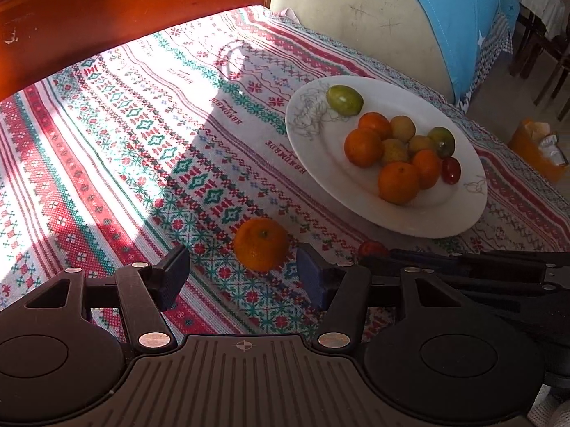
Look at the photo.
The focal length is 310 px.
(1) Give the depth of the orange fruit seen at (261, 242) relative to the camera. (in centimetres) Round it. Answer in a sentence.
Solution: The photo places the orange fruit seen at (261, 242) at a depth of 17 cm.
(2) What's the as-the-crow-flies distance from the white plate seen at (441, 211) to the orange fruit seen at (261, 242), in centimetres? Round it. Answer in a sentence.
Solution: Between the white plate seen at (441, 211) and the orange fruit seen at (261, 242), the distance is 15 cm.
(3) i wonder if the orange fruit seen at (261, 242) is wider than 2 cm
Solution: yep
